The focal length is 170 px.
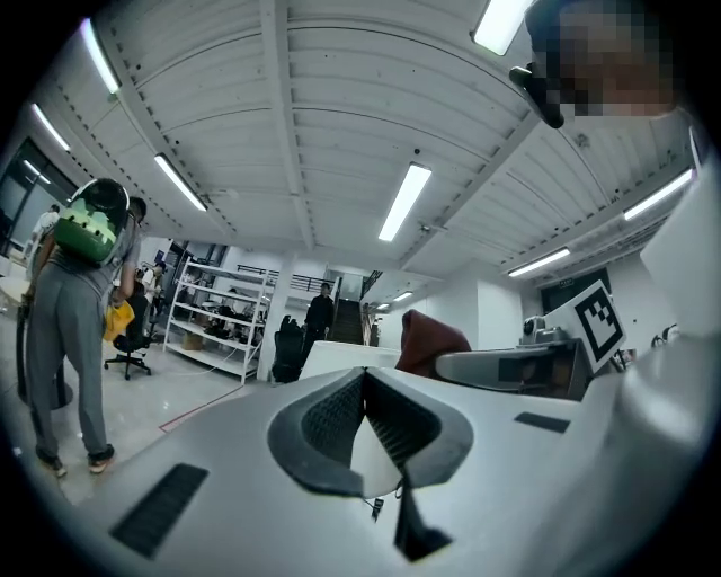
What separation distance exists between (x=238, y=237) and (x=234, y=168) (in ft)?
6.70

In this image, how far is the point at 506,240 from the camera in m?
2.29

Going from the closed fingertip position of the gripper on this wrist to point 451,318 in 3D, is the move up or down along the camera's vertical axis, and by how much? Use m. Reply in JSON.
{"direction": "down", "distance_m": 0.627}

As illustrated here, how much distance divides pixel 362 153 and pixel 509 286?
368.1cm

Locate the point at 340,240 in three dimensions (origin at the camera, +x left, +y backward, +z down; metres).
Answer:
(0.400, -3.271, -0.913)

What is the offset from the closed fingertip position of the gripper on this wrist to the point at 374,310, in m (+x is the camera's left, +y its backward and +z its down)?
(-0.411, -5.111, 0.684)

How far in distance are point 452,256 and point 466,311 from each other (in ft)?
3.65

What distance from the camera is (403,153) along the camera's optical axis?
4.763ft

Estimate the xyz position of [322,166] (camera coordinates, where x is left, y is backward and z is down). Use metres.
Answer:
(0.447, -1.719, -1.412)

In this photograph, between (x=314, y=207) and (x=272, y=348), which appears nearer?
(x=314, y=207)

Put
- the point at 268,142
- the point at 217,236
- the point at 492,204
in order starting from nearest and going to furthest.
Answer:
the point at 268,142 → the point at 492,204 → the point at 217,236

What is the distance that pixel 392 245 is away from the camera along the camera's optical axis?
10.323 ft

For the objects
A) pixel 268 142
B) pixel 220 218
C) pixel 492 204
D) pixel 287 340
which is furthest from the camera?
pixel 220 218

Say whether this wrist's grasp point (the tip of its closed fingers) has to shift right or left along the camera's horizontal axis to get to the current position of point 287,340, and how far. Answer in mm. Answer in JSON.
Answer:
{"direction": "left", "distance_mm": 1115}

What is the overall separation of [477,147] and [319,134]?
155.6cm

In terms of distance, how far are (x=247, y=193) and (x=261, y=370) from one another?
2.97 meters

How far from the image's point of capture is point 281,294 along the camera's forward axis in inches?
123.28

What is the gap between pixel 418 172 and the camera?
1.24 m

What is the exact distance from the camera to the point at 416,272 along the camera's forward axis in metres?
3.79

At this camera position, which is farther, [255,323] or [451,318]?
[451,318]

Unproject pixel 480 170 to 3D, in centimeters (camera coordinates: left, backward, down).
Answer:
(-127.8, -138.5, -124.5)

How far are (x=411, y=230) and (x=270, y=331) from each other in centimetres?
306.0

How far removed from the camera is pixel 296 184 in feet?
5.96

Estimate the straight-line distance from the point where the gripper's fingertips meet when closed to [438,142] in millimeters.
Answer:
1973

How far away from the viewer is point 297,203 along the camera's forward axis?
6.933 feet

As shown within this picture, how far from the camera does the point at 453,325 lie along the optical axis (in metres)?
3.25

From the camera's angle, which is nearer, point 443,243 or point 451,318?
point 443,243
